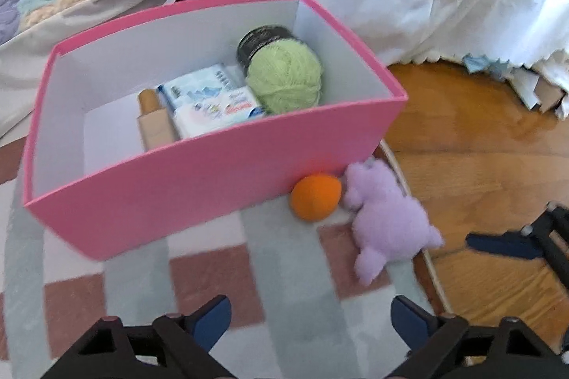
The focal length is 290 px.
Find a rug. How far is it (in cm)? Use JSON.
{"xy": [267, 240], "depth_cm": 25.1}
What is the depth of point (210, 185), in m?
0.20
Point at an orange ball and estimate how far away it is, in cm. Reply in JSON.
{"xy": [316, 197], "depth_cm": 24.3}
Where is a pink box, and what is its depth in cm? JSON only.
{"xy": [211, 189], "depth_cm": 20.3}
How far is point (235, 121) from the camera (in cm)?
24.5
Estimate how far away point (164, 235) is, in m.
0.23
